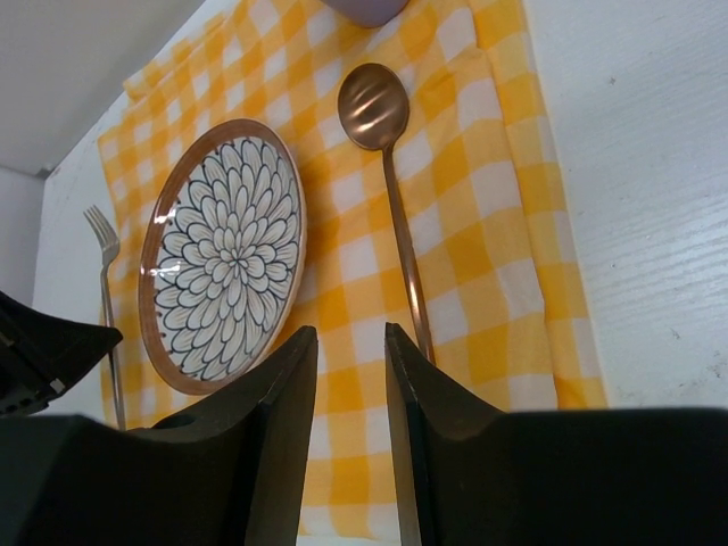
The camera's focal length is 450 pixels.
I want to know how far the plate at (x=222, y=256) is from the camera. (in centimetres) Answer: 36.7 centimetres
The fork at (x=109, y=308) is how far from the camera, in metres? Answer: 0.464 metres
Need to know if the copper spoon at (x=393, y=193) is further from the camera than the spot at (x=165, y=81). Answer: no
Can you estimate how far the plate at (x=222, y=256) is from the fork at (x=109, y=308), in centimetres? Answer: 18.4 centimetres
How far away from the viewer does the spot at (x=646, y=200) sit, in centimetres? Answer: 19.0 centimetres
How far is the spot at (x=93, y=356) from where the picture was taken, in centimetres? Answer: 36.5 centimetres
